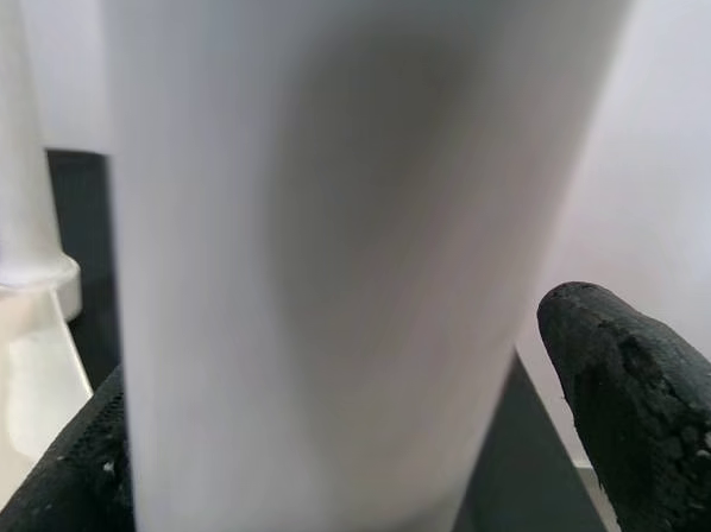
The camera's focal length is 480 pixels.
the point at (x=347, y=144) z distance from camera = 81 mm.
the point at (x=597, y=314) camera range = 73 mm.
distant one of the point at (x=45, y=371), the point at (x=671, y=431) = The point at (x=45, y=371).
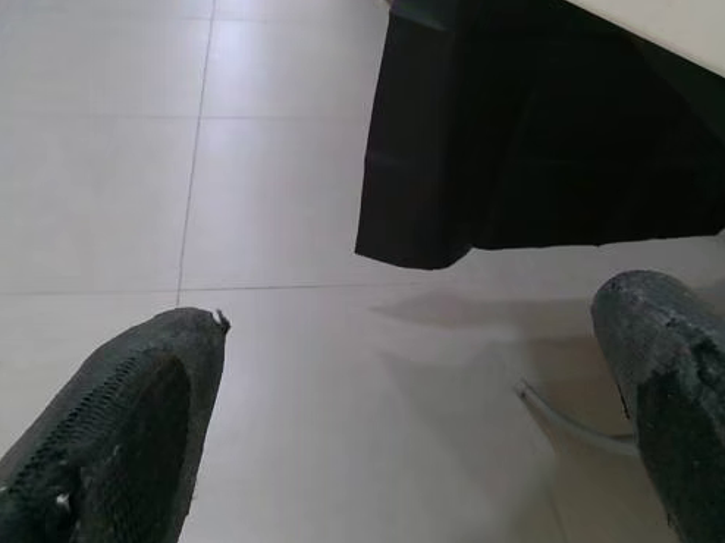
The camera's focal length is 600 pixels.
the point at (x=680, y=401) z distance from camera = 76 mm.
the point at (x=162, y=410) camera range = 79 mm.
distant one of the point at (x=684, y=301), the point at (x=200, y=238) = The point at (x=200, y=238).
